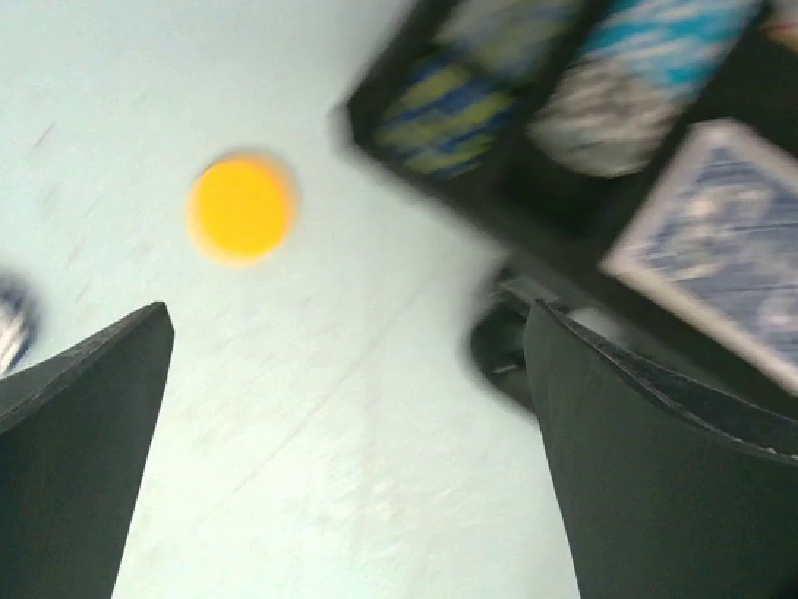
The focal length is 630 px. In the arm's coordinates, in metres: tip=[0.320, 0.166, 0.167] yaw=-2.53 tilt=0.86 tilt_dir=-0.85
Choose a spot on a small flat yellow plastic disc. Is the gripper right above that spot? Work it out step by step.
Small flat yellow plastic disc: pixel (239, 207)
Spot straight below the gripper: (391, 271)
Error right in the image ≈ -0.073 m
Error up in the image ≈ 0.032 m
Image right, in the arm's axes = (cos(yaw), sin(yaw)) = (cos(-2.53), sin(-2.53)) = (-0.819, -0.574)
Image up, in the arm's axes = (-sin(yaw), cos(yaw)) = (0.574, -0.819)
Move = error right × image right + error up × image up = -0.073 × (-0.819, -0.574) + 0.032 × (0.574, -0.819) = (0.078, 0.016) m
New position = tip + move = (0.320, 0.166) + (0.078, 0.016) = (0.398, 0.182) m
Distance to move = √(0.078² + 0.016²) = 0.080 m
Lined up (within 0.02 m)? 0.080 ≥ 0.02, so no
